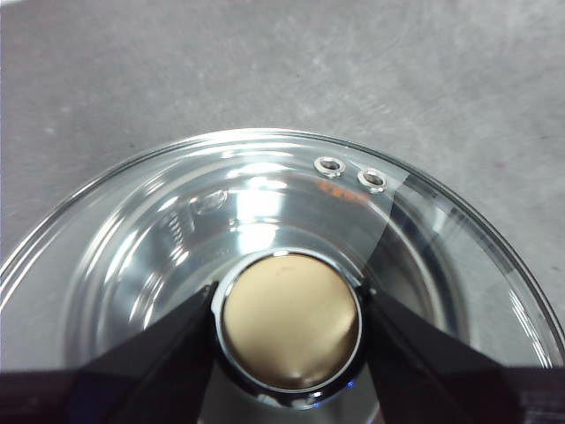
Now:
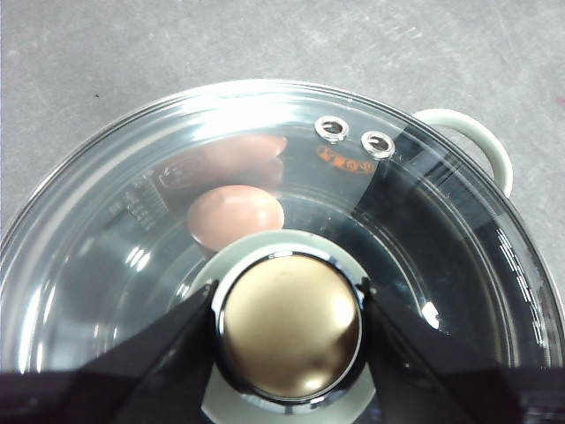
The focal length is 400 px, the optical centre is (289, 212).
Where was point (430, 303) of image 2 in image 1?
hidden
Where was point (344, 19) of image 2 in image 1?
[329, 97]
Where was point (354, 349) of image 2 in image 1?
moved
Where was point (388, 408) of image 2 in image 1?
on the gripper
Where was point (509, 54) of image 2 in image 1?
[458, 128]
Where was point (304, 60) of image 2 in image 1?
[297, 126]
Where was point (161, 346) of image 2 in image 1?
on the gripper
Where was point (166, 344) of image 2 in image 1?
on the gripper
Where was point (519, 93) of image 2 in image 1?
[465, 158]
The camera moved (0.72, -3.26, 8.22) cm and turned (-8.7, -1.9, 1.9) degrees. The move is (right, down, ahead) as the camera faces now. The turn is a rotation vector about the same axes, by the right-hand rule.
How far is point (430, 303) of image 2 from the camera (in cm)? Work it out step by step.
In image 1: hidden, so can't triangulate
Estimated depth ≈ 22.0 cm
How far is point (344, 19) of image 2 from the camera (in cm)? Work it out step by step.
In image 1: (329, 97)
Lens distortion: small
Without the rotation = (329, 97) rotated by (8.7, 1.9, -1.9) degrees = (340, 25)
Parallax in y = 25 − 19 = 6 px, too small to triangulate
Estimated depth ≈ 41.4 cm
